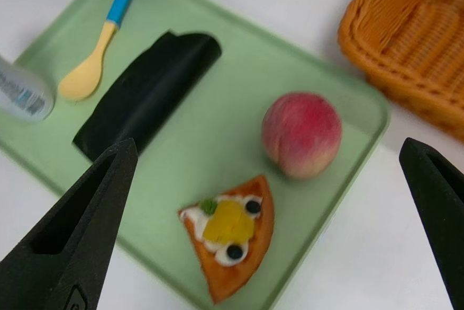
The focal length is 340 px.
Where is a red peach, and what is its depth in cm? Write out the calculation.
Position in the image: (301, 133)
Edges: (273, 104), (331, 162)
Span in the image = sqrt((331 - 273)^2 + (162 - 104)^2) = 82 px
Physical span ≈ 7.0 cm
Distance from the camera = focal length * physical span / span in the image = 340 * 7.0 / 82 = 29.0 cm
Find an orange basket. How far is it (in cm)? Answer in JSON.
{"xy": [457, 36], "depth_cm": 35.5}
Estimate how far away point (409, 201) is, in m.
0.319
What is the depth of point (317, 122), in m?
0.275
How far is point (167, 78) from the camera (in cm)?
33.5
